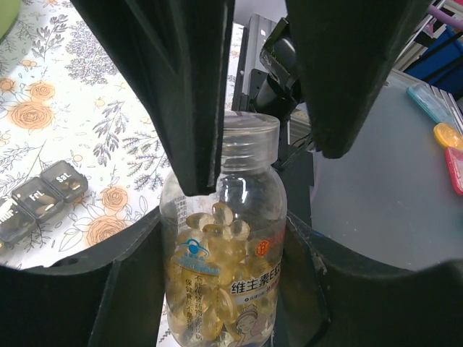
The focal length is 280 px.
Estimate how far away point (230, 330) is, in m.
0.10
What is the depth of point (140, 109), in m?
0.38
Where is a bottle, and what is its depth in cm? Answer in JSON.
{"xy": [222, 236], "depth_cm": 9.4}
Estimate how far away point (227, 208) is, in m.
0.09
